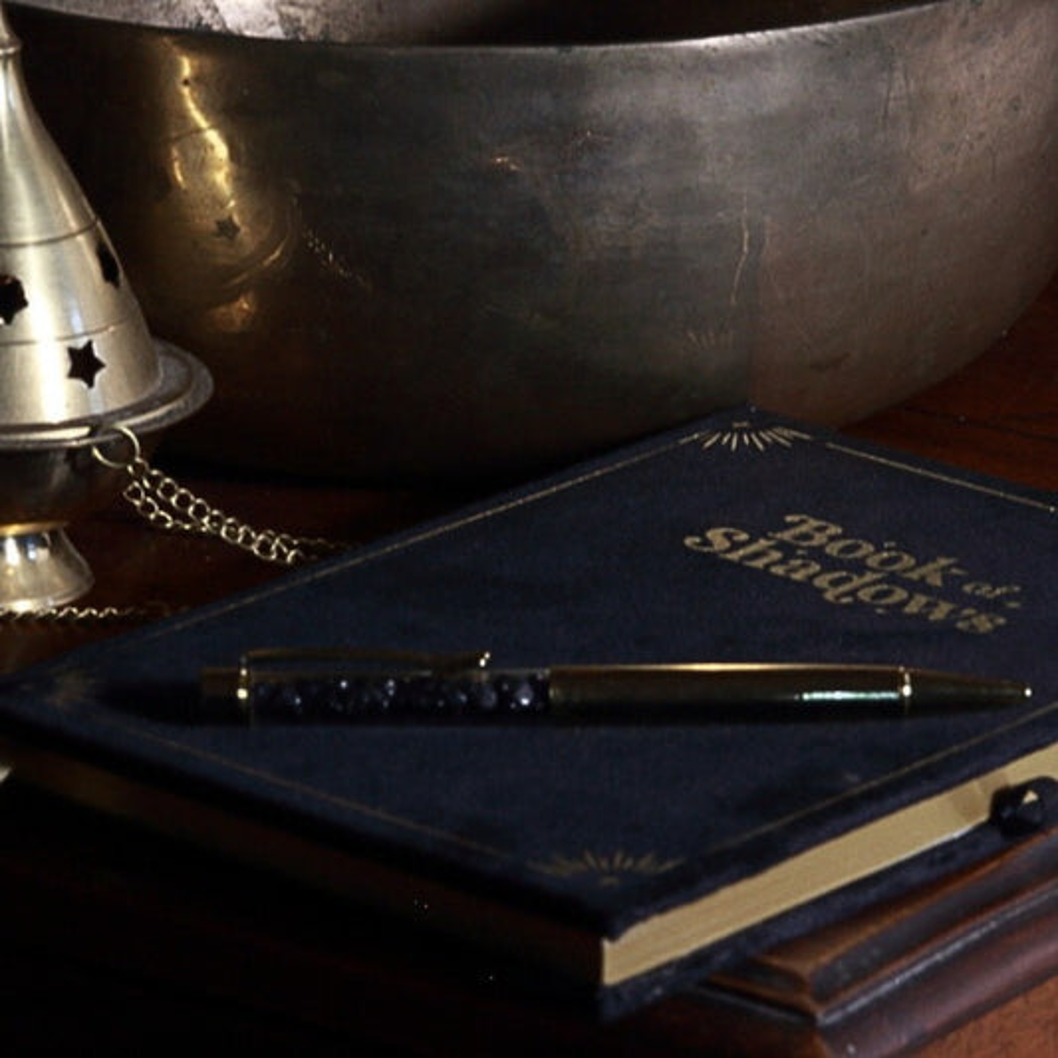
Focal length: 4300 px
If I'm looking through this camera, how far away is the pen clip?
about 0.731m
If I'm looking through this camera, how far away is the ballpoint pen?
about 0.714m
If I'm looking through this camera, how far away is the spot at (x=733, y=624)?
about 0.751m
